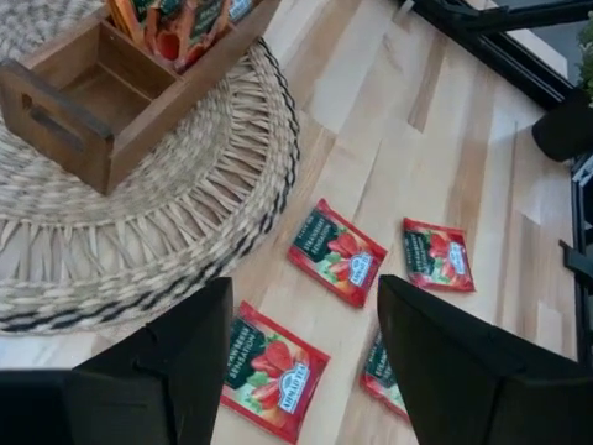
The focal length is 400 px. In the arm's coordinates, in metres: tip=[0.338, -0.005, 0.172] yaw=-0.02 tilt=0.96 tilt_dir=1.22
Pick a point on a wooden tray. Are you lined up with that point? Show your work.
Wooden tray: at (94, 100)
Where the gripper would land if it went straight down: (172, 388)
Gap right in the image ≈ -0.086 m
Gap up in the image ≈ 0.184 m
Image right, in the arm's axes = (cos(yaw), sin(yaw)) = (cos(-0.02), sin(-0.02)) = (1.000, -0.020)
Image up, in the arm's axes = (-sin(yaw), cos(yaw)) = (0.020, 1.000)
Move = gap right · image right + gap up · image up = -0.086 · (1.000, -0.020) + 0.184 · (0.020, 1.000) = (-0.082, 0.186) m
New position = tip + move = (0.338, -0.005) + (-0.082, 0.186) = (0.256, 0.181) m
Length of the move = √((-0.082)² + 0.186²) = 0.203 m
Lined up (within 0.02 m)? 0.203 ≥ 0.02, so no
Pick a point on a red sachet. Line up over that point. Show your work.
Red sachet: at (334, 252)
Where the gripper would land if it went straight down: (172, 388)
Gap right in the image ≈ 0.114 m
Gap up in the image ≈ 0.109 m
Image right, in the arm's axes = (cos(yaw), sin(yaw)) = (cos(-0.02), sin(-0.02)) = (1.000, -0.020)
Image up, in the arm's axes = (-sin(yaw), cos(yaw)) = (0.020, 1.000)
Move = gap right · image right + gap up · image up = 0.114 · (1.000, -0.020) + 0.109 · (0.020, 1.000) = (0.116, 0.107) m
New position = tip + move = (0.338, -0.005) + (0.116, 0.107) = (0.454, 0.102) m
Length of the move = √(0.116² + 0.107²) = 0.158 m
Already lined up (within 0.02 m)? 0.158 ≥ 0.02, so no
